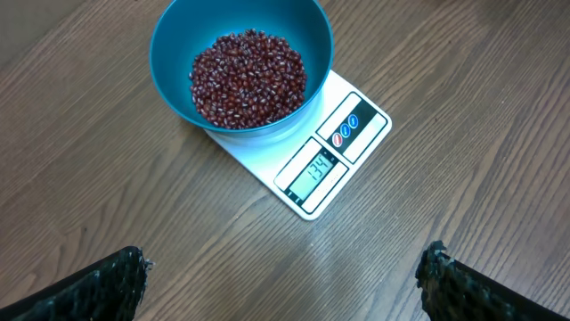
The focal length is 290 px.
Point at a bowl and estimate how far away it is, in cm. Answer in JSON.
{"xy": [197, 20], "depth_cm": 30.1}
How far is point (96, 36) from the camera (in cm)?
39.0
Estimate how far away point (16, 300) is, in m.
0.308
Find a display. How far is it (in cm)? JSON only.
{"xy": [313, 174], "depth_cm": 31.4}
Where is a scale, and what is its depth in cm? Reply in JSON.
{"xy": [305, 159], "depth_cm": 31.6}
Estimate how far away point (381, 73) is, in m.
0.361
